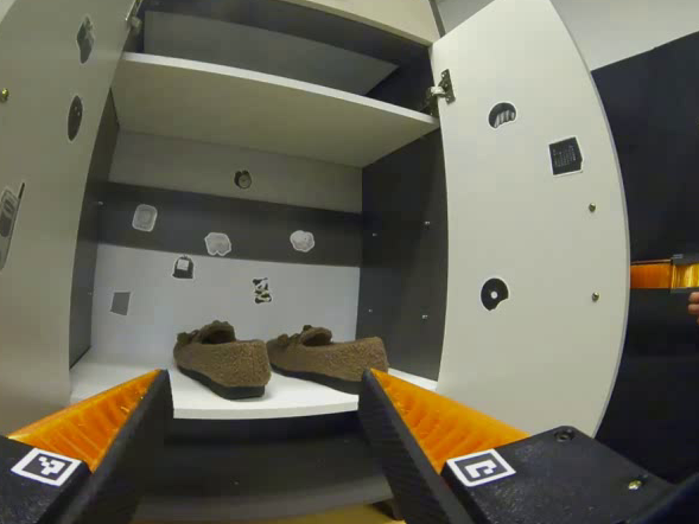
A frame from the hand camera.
1. What is the true 3D distance from the surface at (114, 24) to the surface at (421, 186) (cm)?
48.8 cm
2. What's the distance from my viewpoint to the surface at (114, 24) (cm)?
24.7 cm
3. Kindly provide the distance between the surface at (101, 337) and the surface at (152, 230). I need it in cm.
22.4 cm
4. Which is the more distant of the surface at (271, 191) and the surface at (89, 352)?
The surface at (271, 191)
5. Verify: the surface at (152, 230) has smaller depth from the camera than the surface at (45, 398). Write 1 for yes and 0 for no.
0
6. Range to the surface at (421, 186) (cm)?
57.5 cm
7. Quick check: how far is the surface at (271, 191) from the surface at (89, 352) (cm)?
44.4 cm
